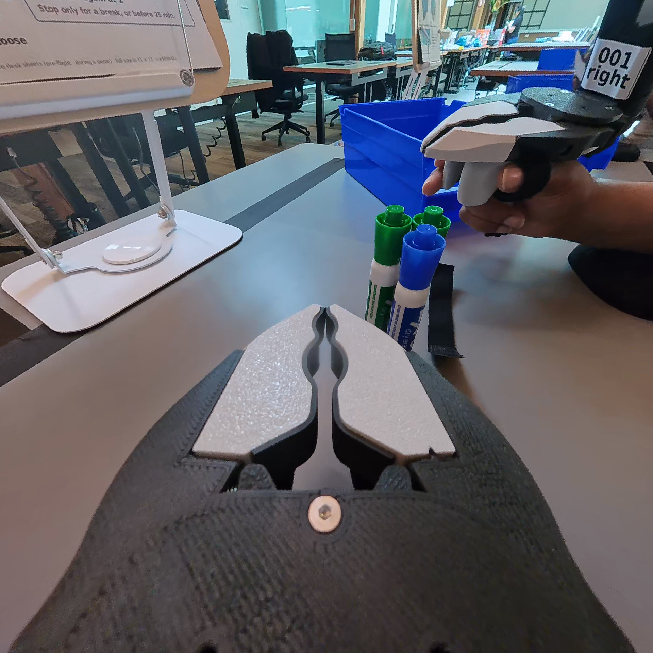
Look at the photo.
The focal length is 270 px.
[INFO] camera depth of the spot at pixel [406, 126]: 52.5 cm.
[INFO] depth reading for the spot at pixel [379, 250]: 14.5 cm.
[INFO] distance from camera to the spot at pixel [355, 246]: 34.5 cm.
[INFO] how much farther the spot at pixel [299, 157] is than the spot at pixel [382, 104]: 12.7 cm.
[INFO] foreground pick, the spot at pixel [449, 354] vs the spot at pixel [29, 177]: The spot at pixel [449, 354].
